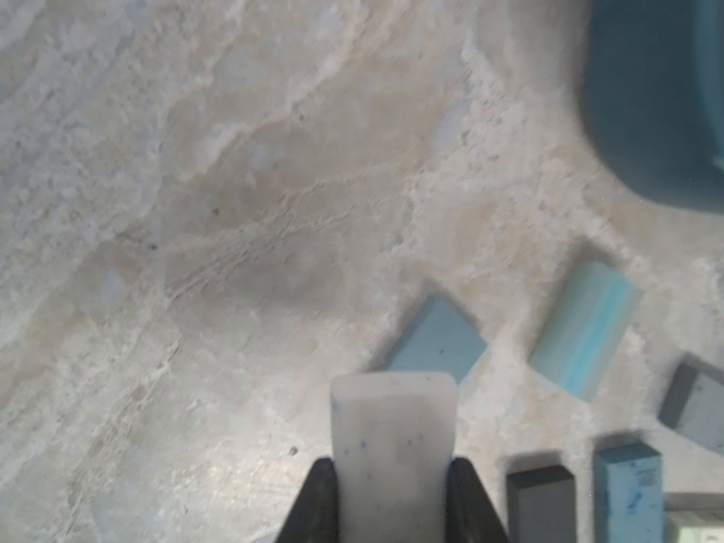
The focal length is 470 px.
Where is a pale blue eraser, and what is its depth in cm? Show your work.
Pixel: (440, 340)
Endpoints: (406, 327), (468, 373)
Size in the image = √((468 - 406)² + (373 - 327)²) = 77 px
True size ≈ 2.7 cm
Depth = focal length × true size / size in the image = 470 × 2.7 / 77 = 16.5 cm
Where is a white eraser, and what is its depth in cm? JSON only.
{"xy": [393, 422], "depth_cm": 8.7}
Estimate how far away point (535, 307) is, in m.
0.175
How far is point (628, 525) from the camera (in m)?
0.176
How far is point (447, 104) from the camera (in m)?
0.165
